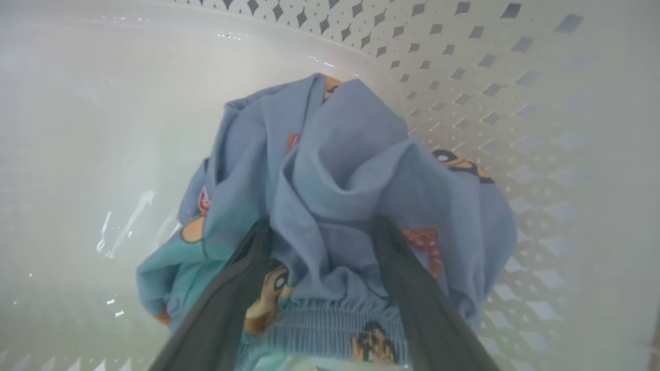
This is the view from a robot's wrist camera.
> Can you tell how far the spot at (159,143) is from the camera?
Judging by eye, the spot at (159,143) is 0.140m from the camera.
> Depth reading at the spot at (248,45)?
The camera sees the spot at (248,45) at a depth of 0.135m.
> How far away does the spot at (396,44) sit from the point where this was shot?
The camera is separated from the spot at (396,44) by 0.114m.
> distance from camera to the spot at (123,298)?
The distance from the camera to the spot at (123,298) is 0.142m.
> Quick one: depth of the spot at (157,163)?
The spot at (157,163) has a depth from the camera of 0.141m.
> Need to know the nearer one: the spot at (591,287) or the spot at (126,249).
Looking at the spot at (591,287) and the spot at (126,249), the camera sits closer to the spot at (591,287).
